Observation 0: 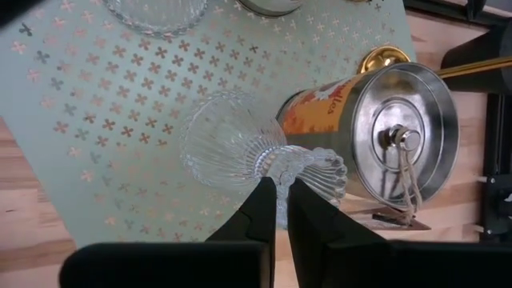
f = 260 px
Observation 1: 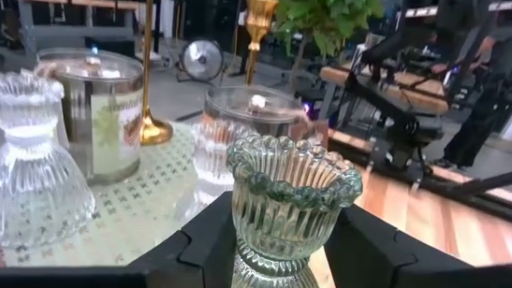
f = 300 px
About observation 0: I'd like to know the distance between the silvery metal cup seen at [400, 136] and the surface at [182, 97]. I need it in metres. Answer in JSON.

{"value_m": 0.138}

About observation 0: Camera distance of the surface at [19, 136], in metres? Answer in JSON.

{"value_m": 0.143}

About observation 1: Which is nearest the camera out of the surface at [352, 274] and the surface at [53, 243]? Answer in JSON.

{"value": "surface at [352, 274]"}

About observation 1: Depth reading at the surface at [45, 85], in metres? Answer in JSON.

{"value_m": 0.178}

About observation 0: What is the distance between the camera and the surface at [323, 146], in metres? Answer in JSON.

{"value_m": 0.141}

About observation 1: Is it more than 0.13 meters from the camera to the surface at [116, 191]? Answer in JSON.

{"value": true}

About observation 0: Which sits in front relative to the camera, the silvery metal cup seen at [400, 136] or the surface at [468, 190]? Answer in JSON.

{"value": "silvery metal cup seen at [400, 136]"}

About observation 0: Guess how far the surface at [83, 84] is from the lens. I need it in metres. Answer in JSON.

{"value_m": 0.153}

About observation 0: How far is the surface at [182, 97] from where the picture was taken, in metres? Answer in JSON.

{"value_m": 0.181}

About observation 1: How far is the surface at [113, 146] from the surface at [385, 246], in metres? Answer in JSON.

{"value_m": 0.221}

